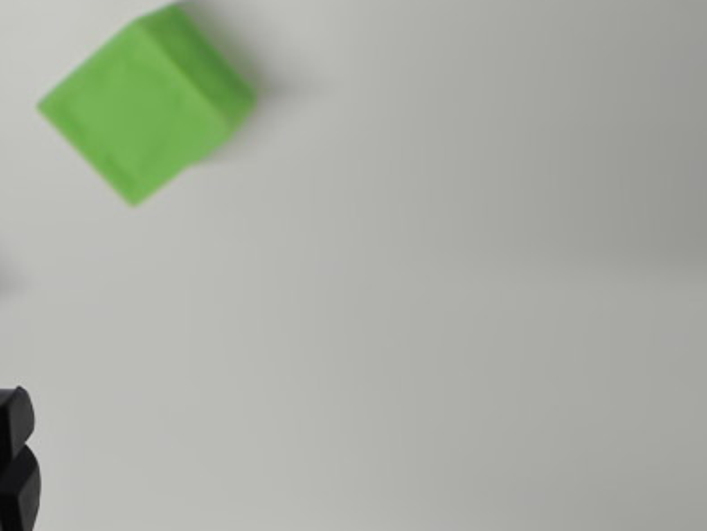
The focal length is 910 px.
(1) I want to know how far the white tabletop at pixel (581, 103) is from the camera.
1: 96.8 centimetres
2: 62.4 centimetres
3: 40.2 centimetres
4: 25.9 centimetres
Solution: 3: 40.2 centimetres
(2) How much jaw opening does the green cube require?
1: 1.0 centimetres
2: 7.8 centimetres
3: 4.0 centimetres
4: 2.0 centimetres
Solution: 2: 7.8 centimetres
